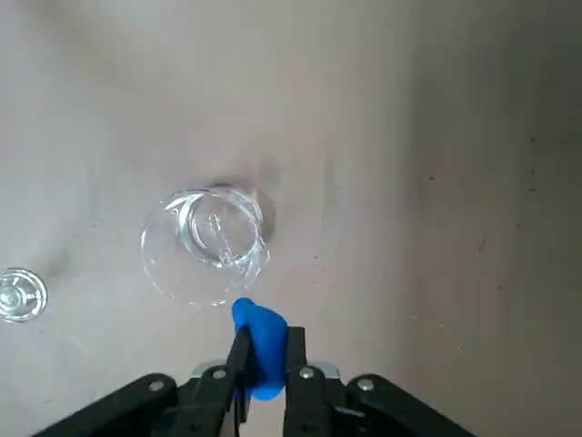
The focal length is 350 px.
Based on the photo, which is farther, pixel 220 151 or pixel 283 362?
pixel 220 151

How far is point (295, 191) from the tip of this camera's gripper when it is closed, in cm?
24.4

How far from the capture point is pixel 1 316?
38.4cm

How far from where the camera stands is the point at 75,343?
39.4 centimetres

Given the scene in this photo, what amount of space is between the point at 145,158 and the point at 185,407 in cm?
33.1

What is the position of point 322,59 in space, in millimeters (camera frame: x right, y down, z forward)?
(31, -167, 366)

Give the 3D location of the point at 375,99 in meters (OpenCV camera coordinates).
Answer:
(0.089, -0.129, 0.376)

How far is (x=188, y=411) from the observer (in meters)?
0.084

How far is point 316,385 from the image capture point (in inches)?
3.99

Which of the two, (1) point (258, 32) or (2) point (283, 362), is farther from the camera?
(1) point (258, 32)

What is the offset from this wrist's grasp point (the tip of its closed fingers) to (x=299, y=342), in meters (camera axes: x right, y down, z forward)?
(0.011, -0.008, -0.023)

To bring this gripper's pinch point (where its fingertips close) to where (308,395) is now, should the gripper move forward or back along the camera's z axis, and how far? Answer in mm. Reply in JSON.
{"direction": "back", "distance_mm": 60}

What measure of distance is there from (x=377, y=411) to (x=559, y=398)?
505 mm

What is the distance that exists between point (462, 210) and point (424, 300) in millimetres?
113

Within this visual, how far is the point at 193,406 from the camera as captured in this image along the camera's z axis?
87 mm

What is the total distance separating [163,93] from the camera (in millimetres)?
361

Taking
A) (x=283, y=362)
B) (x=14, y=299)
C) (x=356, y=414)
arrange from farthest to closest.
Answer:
(x=14, y=299) > (x=283, y=362) > (x=356, y=414)

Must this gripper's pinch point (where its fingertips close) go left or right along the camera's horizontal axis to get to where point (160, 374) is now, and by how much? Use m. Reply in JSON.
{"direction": "left", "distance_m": 0.032}

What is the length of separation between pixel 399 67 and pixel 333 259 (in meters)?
0.218

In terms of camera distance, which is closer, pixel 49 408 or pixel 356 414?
pixel 356 414

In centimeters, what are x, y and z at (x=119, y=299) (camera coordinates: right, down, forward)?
(-19.2, 8.9, 39.0)

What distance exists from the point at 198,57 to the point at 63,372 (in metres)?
0.380

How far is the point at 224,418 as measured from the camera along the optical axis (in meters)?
0.093

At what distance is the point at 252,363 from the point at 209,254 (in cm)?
26.2

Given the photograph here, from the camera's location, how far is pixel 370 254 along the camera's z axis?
15.73 inches

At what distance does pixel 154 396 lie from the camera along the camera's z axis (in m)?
0.098

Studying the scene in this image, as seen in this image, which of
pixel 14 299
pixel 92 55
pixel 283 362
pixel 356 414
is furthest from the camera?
pixel 14 299
